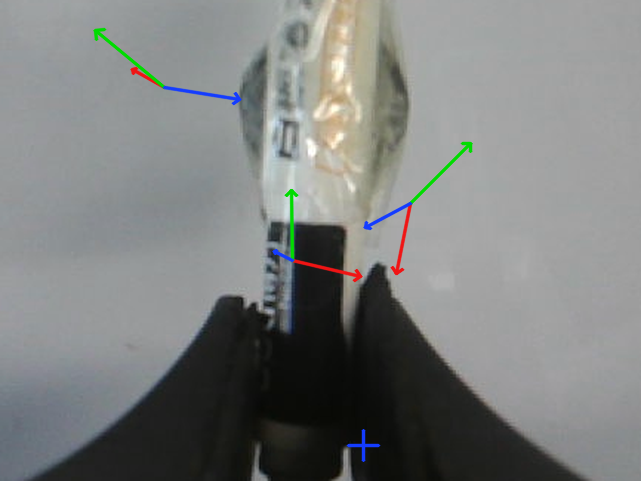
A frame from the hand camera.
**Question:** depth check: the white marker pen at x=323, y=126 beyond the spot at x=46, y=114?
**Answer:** no

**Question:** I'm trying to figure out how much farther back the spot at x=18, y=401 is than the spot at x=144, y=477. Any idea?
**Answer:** about 18.1 centimetres

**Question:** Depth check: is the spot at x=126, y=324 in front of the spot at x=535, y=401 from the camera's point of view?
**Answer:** yes

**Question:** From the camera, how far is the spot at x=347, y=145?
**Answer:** about 10.8 centimetres

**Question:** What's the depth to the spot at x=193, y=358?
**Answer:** about 9.9 centimetres

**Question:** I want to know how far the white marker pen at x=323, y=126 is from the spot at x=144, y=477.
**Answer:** about 5.7 centimetres

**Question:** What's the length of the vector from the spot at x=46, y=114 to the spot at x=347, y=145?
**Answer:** about 12.7 centimetres

